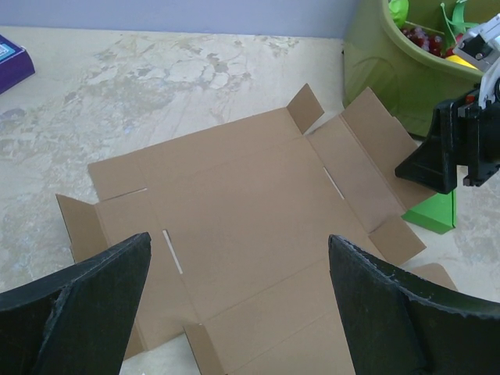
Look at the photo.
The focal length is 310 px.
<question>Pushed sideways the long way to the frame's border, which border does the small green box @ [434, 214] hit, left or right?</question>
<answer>left</answer>
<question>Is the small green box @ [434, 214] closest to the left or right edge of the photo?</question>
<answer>right</answer>
